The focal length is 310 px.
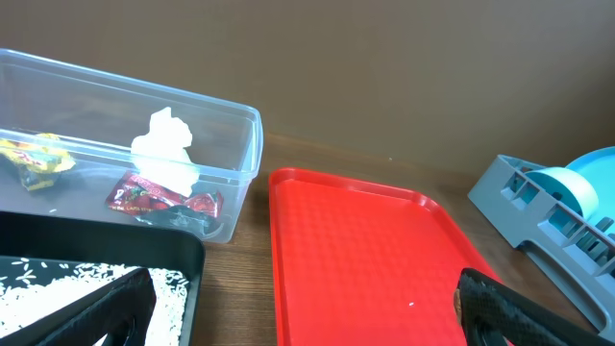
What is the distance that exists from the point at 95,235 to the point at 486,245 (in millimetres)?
524

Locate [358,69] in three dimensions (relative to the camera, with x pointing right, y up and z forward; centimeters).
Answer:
(9.6, 19.5, 58.2)

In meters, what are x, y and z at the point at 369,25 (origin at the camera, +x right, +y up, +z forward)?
(0.108, 0.260, 0.543)

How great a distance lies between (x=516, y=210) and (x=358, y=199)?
274 mm

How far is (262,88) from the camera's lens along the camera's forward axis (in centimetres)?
57.7

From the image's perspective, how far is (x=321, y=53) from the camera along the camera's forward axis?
0.56 metres

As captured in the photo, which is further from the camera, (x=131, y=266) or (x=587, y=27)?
(x=587, y=27)

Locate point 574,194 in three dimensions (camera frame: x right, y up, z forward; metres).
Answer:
(0.399, -0.031, 0.462)

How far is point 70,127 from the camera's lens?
0.40 m

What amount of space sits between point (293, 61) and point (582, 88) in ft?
2.07

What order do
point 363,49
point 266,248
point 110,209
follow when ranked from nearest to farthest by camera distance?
point 110,209, point 266,248, point 363,49

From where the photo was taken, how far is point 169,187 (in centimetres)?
28.7

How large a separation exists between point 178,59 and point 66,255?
0.38 metres

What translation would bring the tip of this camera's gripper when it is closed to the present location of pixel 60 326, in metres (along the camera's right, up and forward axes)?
(-0.048, 0.004, -0.034)

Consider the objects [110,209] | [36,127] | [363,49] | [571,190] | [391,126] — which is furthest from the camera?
[391,126]

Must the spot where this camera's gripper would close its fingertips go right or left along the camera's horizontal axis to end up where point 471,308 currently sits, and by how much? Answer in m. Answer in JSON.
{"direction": "right", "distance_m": 0.047}

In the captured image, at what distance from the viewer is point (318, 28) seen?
0.54 meters

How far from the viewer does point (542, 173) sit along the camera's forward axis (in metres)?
0.50

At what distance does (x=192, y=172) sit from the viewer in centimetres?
27.4

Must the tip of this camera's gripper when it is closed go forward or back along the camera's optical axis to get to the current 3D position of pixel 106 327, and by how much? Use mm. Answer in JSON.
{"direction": "back", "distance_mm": 22}

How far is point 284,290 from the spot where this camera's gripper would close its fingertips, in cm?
22.5

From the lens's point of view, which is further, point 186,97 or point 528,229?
point 528,229

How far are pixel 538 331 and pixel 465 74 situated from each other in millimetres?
654

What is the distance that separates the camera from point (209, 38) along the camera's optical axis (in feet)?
1.71

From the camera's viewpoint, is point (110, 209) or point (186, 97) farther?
point (186, 97)

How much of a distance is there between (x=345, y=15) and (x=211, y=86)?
26.4cm

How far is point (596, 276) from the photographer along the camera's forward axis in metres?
0.39
